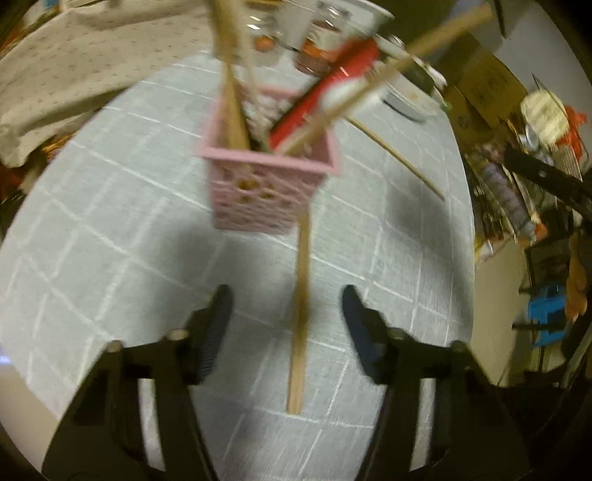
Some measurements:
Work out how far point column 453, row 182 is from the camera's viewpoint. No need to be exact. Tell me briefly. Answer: Approximately 34 centimetres.
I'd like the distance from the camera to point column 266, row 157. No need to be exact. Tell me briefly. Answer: 11 centimetres from the camera.
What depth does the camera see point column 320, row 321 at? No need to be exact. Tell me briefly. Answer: I'd say 18 centimetres.
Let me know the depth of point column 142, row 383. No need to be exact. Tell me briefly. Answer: Approximately 12 centimetres.
